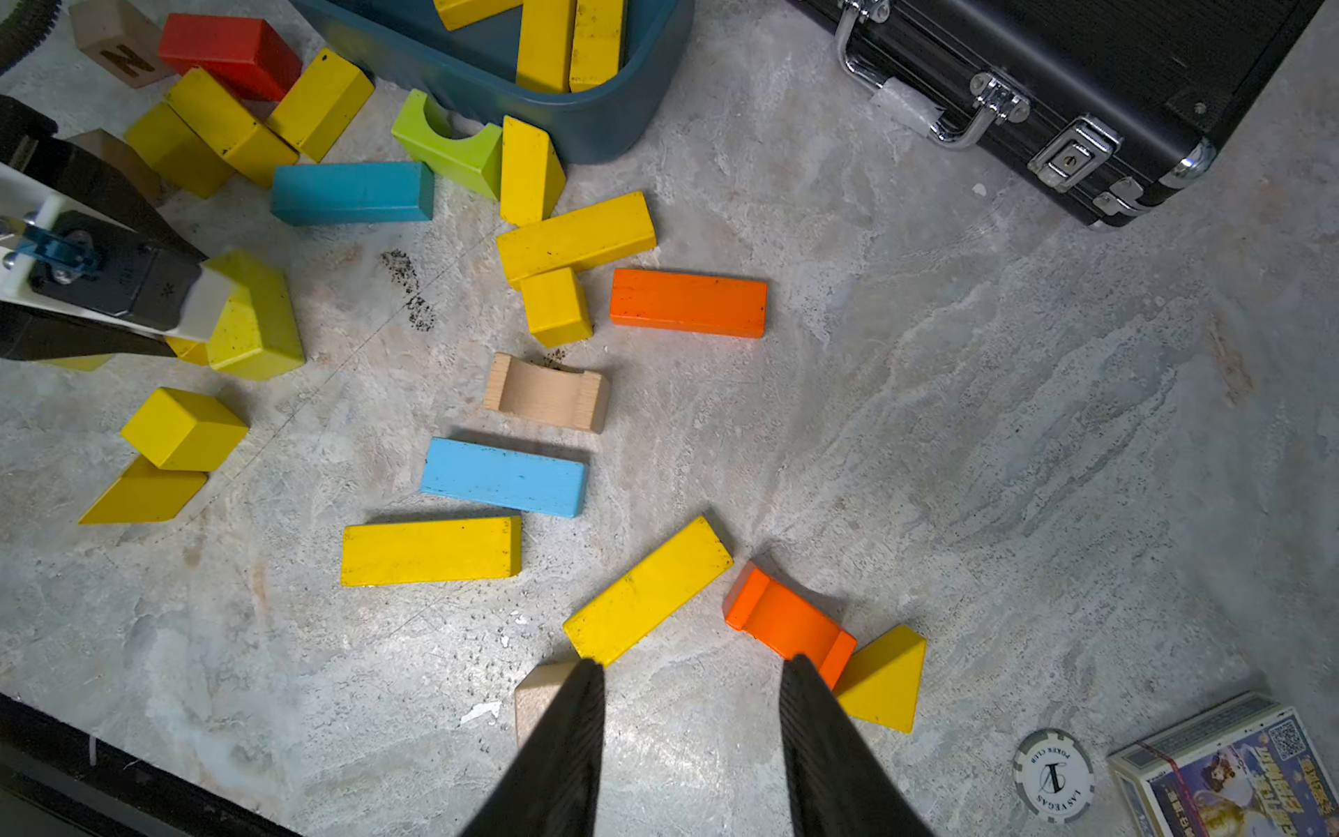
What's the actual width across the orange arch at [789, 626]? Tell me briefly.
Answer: Approximately 3.0 centimeters.
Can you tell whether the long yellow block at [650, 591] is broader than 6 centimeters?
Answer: Nope
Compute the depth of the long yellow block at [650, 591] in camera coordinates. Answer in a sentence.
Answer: It's about 24.9 centimeters away.
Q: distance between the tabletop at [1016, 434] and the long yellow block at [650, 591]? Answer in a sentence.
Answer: It comes to 22.9 centimeters.
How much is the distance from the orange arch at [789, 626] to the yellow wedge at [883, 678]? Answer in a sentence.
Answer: The distance is about 4.8 centimeters.
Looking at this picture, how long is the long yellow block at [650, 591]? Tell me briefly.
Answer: Roughly 9.2 centimeters.
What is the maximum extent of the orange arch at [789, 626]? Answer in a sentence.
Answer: I'd say 6.5 centimeters.
